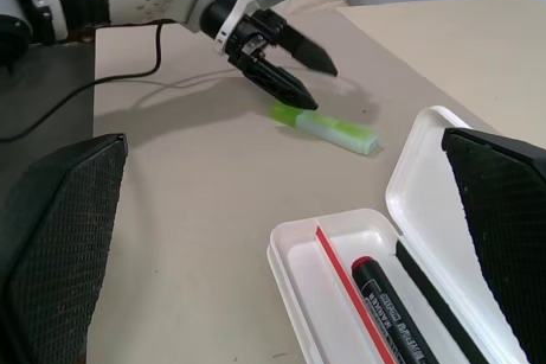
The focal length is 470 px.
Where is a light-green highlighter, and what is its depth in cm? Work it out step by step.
Location: (359, 139)
Edge pixels: (272, 110), (376, 145)
Size in pixels = sqrt((376 - 272)^2 + (145 - 110)^2) = 110 px
Physical size: about 10.8 cm
Depth = focal length * physical size / size in pixels = 470 * 10.8 / 110 = 46.1 cm
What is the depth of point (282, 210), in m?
0.355
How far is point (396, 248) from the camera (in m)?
0.310
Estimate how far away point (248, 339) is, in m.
0.263
